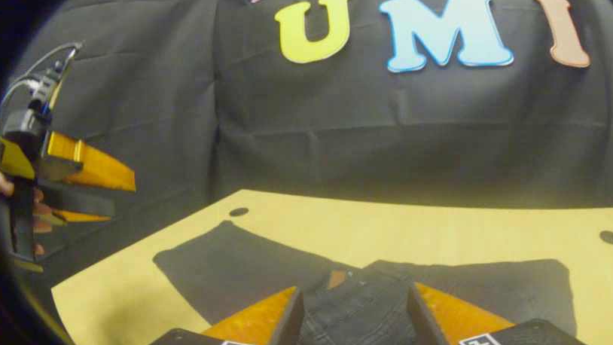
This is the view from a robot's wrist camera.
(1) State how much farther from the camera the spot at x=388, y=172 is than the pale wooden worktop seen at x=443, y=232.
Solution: Close to 0.341 m.
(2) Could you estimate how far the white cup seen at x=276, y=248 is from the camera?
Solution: I'd need a view that shows the white cup, and this one doesn't.
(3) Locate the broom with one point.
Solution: The camera can't see the broom from here.
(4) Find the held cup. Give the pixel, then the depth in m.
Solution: I don't see the held cup anywhere in the frame.
